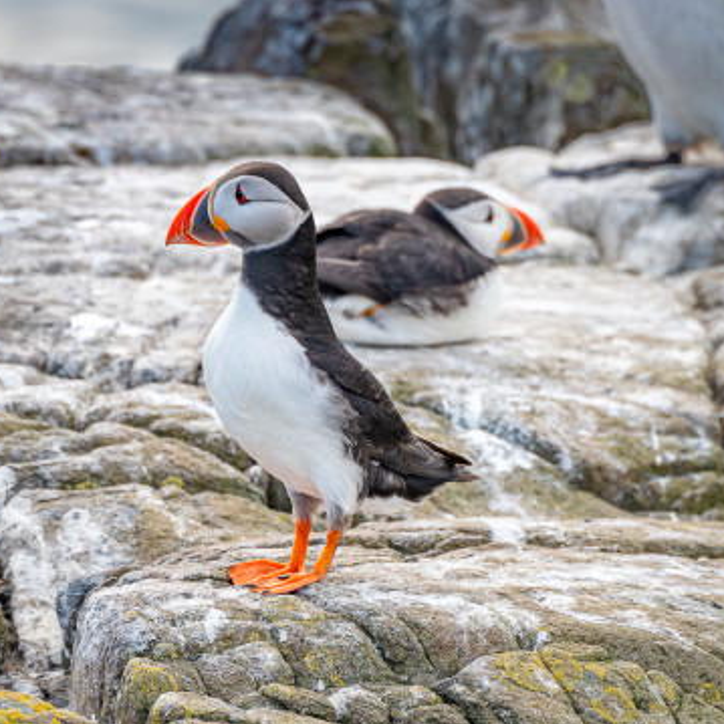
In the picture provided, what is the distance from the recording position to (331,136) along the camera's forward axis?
24.0 m

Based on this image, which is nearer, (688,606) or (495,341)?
(688,606)

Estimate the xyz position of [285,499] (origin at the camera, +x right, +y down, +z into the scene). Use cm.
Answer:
(-30, 53, 1302)

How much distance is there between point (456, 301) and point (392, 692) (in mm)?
5799

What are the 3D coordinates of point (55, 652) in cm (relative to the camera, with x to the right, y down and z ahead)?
(-101, 95, 1099)

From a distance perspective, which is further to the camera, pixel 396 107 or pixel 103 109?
pixel 396 107

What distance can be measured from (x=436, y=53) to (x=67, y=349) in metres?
18.4

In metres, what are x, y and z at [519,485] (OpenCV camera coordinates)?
(0.62, 0.48, 13.21)

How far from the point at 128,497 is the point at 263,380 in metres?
2.46

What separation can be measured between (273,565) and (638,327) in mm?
6500

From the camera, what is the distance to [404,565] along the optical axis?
1050cm

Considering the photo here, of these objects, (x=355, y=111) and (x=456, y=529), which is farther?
(x=355, y=111)

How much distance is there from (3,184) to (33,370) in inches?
238

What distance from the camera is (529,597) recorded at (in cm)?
991

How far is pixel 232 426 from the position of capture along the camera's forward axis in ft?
32.8

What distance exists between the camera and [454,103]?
105 feet

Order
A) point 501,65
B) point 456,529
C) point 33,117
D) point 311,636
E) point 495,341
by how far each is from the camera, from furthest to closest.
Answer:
point 501,65 → point 33,117 → point 495,341 → point 456,529 → point 311,636

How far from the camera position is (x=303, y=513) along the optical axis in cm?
1027

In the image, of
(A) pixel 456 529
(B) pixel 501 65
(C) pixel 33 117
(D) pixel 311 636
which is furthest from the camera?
(B) pixel 501 65

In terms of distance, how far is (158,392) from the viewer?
45.3 feet

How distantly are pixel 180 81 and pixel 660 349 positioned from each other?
11.4m

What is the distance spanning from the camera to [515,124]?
1159 inches

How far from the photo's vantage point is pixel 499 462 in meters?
13.3
